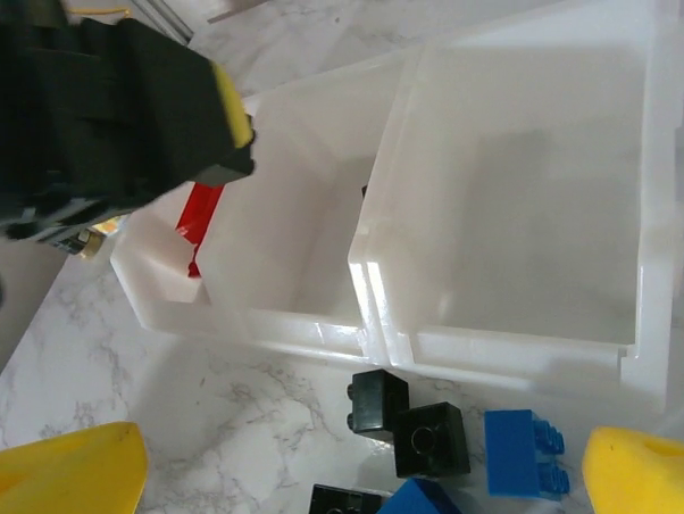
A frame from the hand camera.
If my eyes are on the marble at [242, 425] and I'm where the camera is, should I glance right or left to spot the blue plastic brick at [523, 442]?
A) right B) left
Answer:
A
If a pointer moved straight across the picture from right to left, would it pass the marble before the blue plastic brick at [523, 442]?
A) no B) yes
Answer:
A
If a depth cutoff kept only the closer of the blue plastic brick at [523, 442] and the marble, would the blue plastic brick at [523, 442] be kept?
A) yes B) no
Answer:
A
